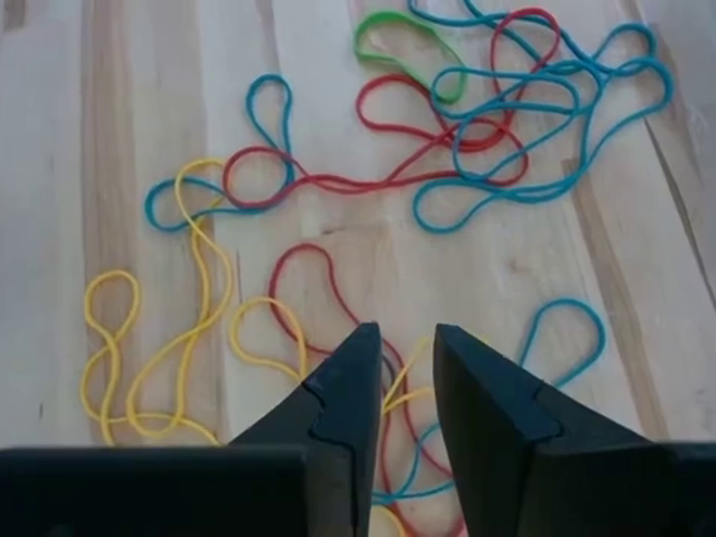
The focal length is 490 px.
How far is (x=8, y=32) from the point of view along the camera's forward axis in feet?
1.040

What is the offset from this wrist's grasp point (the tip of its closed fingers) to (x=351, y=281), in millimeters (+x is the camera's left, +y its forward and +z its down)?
(16, 125, -12)

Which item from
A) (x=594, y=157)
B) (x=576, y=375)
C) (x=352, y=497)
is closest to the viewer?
(x=352, y=497)

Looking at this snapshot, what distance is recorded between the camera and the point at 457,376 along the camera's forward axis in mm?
88

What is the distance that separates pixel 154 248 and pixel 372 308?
0.394ft

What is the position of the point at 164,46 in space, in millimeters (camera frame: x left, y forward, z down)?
(115, 291, -132)

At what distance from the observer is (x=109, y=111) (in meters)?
0.285

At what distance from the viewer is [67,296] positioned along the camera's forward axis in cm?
25.8

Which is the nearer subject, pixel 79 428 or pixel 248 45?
pixel 79 428

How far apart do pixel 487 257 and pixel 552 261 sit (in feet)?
0.097

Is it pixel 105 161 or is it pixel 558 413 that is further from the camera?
pixel 105 161

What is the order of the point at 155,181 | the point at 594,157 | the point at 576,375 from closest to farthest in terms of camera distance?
the point at 576,375 < the point at 594,157 < the point at 155,181

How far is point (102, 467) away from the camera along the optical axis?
0.112 ft

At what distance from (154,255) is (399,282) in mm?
128

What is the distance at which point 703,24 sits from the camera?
0.237m

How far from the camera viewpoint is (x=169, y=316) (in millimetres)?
245

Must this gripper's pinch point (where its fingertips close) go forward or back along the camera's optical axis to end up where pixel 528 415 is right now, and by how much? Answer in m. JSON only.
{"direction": "back", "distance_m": 0.043}

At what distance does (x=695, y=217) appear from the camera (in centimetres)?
21.4

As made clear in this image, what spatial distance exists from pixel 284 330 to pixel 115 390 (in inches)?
3.50

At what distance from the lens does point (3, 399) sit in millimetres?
249

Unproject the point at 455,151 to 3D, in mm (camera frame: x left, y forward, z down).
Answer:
(-48, 238, -58)

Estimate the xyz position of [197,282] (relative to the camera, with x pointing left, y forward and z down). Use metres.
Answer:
(0.081, 0.247, 0.007)

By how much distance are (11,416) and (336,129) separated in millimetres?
219

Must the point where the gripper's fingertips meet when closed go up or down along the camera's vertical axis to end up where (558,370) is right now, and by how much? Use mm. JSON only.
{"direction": "down", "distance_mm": 26}

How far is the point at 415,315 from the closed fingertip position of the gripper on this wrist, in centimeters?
11.6

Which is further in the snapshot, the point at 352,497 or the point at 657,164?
the point at 657,164

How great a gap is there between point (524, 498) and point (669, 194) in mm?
208
